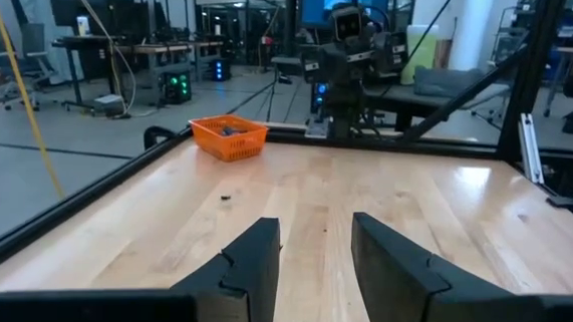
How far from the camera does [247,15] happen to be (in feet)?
16.122

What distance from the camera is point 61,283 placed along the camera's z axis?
1.057 feet

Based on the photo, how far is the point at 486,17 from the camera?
14.937 feet

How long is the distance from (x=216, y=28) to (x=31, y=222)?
16.521 feet

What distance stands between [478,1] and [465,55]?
0.714m

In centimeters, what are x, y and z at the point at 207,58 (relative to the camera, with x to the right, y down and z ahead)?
(-122.0, -157.2, 501.2)

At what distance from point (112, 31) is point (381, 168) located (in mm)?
4521

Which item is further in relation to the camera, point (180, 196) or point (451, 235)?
point (180, 196)

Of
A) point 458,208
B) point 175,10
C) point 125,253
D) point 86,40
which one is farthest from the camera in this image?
point 175,10

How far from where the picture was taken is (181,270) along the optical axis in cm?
34.7

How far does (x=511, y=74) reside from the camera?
68.0cm

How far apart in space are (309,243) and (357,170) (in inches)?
10.46

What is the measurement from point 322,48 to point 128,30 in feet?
14.901

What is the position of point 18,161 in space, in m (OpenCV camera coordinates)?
(-2.250, 0.001, 2.687)

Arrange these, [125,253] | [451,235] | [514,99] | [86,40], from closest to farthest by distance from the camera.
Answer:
[125,253], [451,235], [514,99], [86,40]

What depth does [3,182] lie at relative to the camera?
2322 mm

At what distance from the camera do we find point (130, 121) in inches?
151.21

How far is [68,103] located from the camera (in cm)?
425.3

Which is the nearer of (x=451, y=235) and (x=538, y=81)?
(x=451, y=235)

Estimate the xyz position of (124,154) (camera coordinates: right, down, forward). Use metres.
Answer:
(-1.441, -0.053, 2.879)

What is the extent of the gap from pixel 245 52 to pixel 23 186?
361.7cm

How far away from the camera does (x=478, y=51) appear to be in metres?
4.708

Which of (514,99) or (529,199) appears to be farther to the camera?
(514,99)
